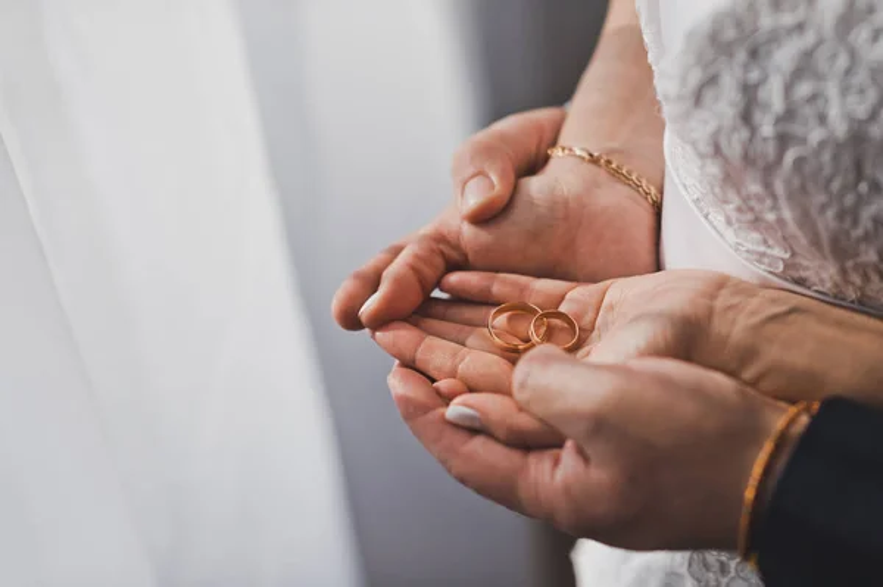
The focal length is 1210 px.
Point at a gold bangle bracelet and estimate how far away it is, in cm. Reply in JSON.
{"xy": [763, 472], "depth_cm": 39.5}
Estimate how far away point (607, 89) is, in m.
0.64
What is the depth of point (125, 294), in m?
0.54
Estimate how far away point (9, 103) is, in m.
0.47
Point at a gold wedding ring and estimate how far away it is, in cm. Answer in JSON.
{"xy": [506, 311], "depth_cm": 55.5}
